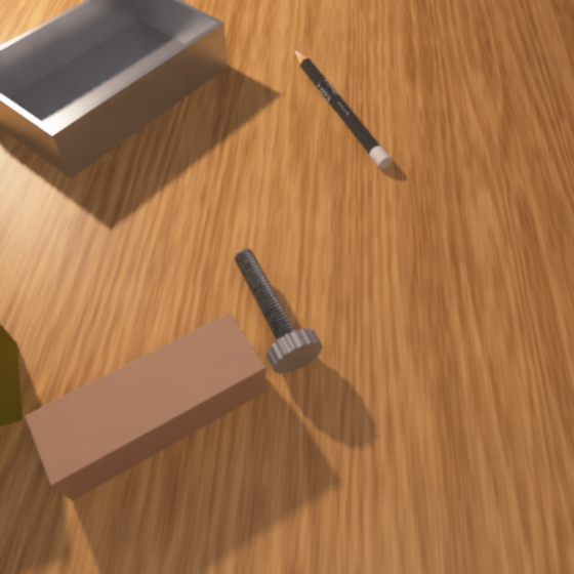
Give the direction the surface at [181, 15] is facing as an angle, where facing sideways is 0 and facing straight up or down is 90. 0 deg.
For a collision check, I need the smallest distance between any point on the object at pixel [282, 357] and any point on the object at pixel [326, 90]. 4.6 in.
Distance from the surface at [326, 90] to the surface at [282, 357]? 9.0 in.
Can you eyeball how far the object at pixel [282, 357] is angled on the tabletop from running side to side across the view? 64 deg.
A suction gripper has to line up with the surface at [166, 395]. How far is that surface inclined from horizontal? 0 deg.
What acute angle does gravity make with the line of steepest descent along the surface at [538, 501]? 90 deg.
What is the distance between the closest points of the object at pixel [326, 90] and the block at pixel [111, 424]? 6.3 in.
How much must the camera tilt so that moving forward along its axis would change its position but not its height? 57 deg.
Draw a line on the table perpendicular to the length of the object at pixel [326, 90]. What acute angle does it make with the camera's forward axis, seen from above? 64 deg.
